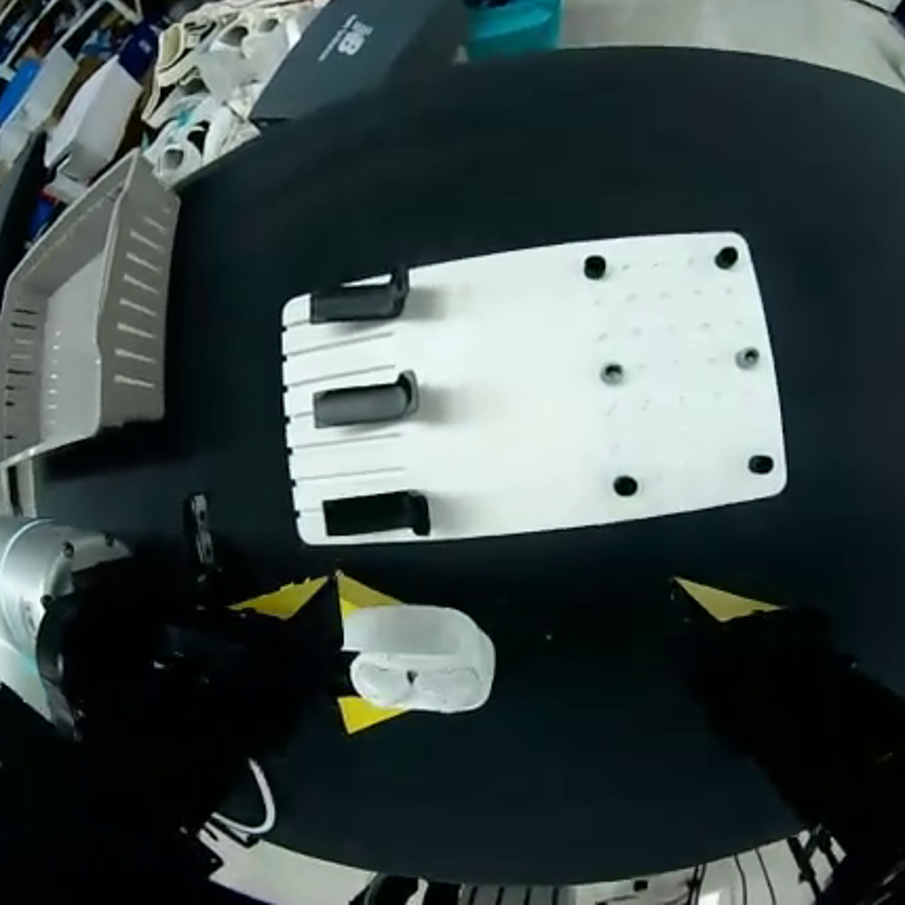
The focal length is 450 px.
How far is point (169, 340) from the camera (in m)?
0.292
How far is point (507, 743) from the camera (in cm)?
24.5
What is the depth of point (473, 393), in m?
0.246
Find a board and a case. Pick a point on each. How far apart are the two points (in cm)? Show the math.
Board: at (665, 368), depth ≈ 23.3 cm
Case: at (422, 659), depth ≈ 12.3 cm
Difference across the image ≈ 15.4 cm
Depth difference = 23.3 - 12.3 = 11.0 cm
Distance = √(difference across the image² + depth difference²) = √(15.4² + 11.0²) = 18.9 cm
